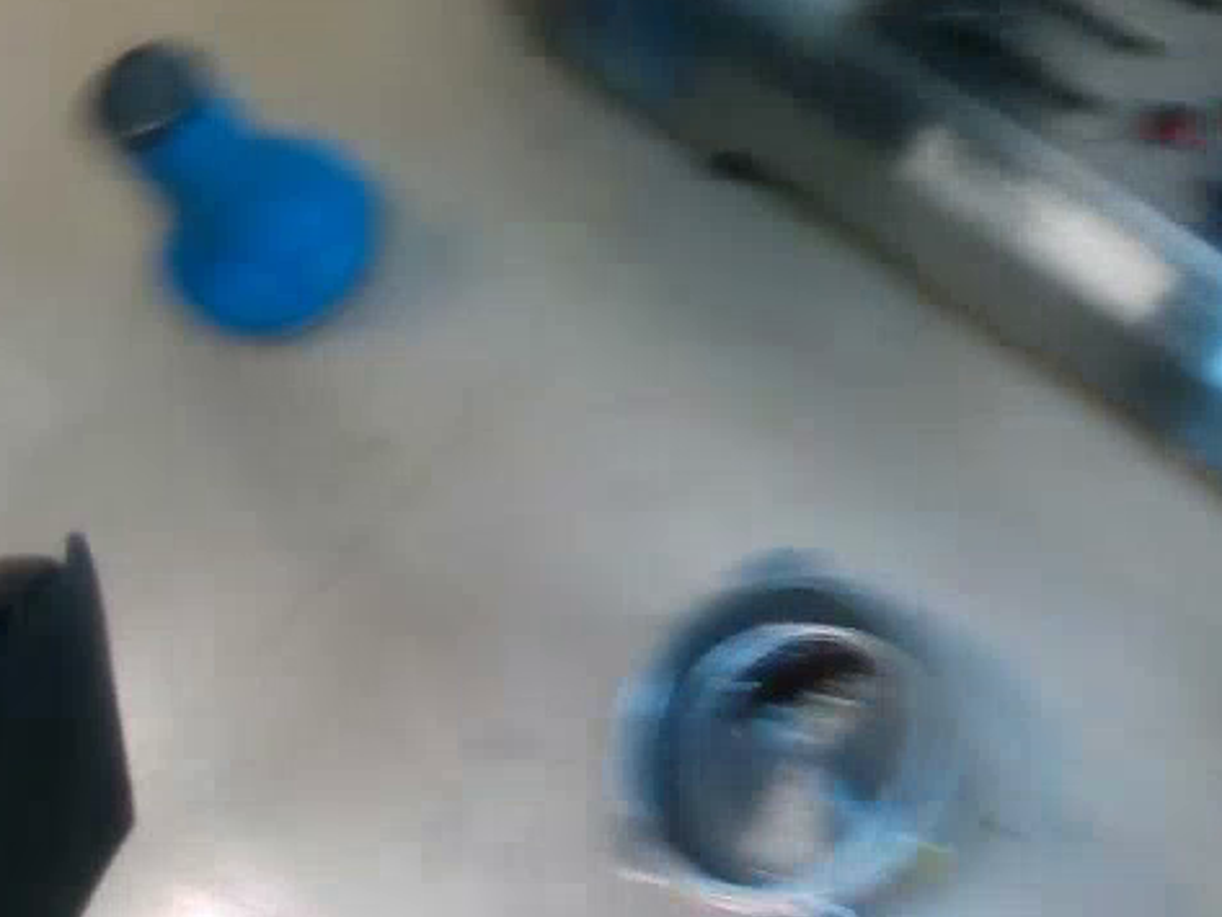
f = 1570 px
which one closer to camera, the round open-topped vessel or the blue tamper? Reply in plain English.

The round open-topped vessel, it seems.

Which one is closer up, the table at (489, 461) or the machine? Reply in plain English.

Closer: the machine

